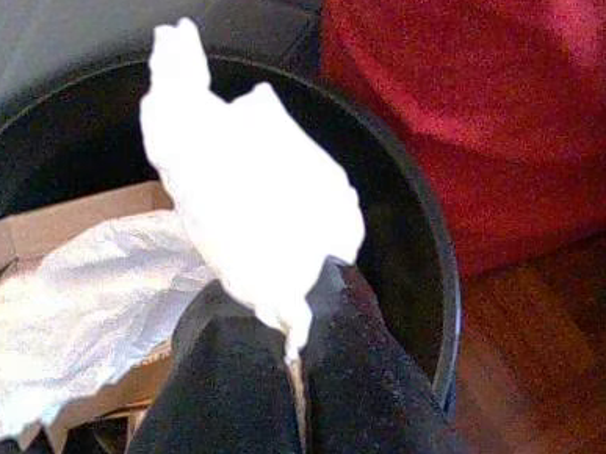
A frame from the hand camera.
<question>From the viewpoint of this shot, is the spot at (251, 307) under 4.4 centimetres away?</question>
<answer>no</answer>
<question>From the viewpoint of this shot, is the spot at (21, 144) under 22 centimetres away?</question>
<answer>no</answer>
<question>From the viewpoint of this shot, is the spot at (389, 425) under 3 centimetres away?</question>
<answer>no</answer>
